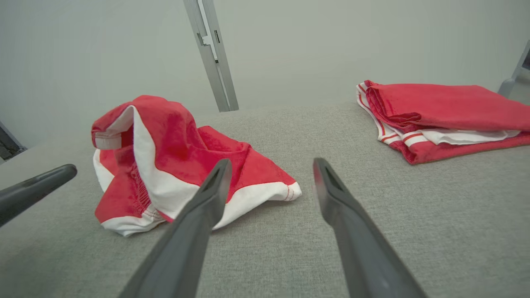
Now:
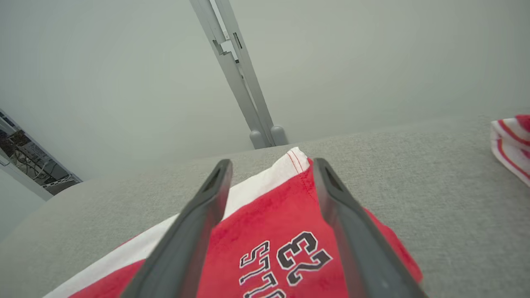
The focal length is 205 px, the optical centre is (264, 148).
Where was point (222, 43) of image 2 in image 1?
[204, 36]
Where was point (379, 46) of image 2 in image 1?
[316, 55]
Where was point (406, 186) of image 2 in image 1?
[314, 113]
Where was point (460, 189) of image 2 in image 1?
[337, 113]
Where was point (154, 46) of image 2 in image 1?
[145, 30]
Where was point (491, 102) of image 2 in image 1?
hidden
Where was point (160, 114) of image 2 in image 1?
[139, 90]
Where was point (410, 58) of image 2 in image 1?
[336, 66]
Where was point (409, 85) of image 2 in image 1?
[336, 85]
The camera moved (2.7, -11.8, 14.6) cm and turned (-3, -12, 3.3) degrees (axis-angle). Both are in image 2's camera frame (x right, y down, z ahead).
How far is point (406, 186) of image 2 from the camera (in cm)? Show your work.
Same point in image 1: (314, 113)
Lens distortion: small
With the camera's turn undone = (314, 113) rotated by (3, 12, -3.3) degrees = (361, 94)
Shift in y = 94 - 186 = -92 px
Pixels from centre = 94 - 148 = -54 px
Depth = (focal length * move down - pixels from centre * move ahead) / shift = (205 * (-11.8) - (-54) * 14.6) / (-92) = (-2419 - (-788.4)) / (-92) = -1630.6 / (-92) = 17.7 cm
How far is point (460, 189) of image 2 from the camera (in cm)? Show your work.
Same point in image 1: (337, 113)
Lens distortion: too large to triangulate
Depth ~ 16.0 cm
